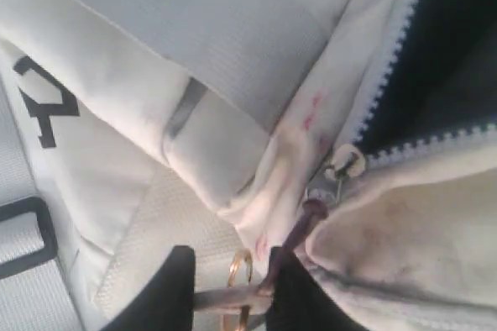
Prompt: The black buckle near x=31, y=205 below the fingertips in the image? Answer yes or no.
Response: No.

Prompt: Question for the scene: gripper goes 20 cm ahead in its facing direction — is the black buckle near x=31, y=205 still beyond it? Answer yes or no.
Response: No.

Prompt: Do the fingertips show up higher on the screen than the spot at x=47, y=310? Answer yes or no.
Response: Yes.

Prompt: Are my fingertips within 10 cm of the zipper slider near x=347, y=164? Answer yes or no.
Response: Yes.

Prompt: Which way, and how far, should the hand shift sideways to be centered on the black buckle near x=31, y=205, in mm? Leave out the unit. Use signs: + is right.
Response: -91

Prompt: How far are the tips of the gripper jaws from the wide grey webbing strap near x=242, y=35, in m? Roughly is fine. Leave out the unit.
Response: 0.08

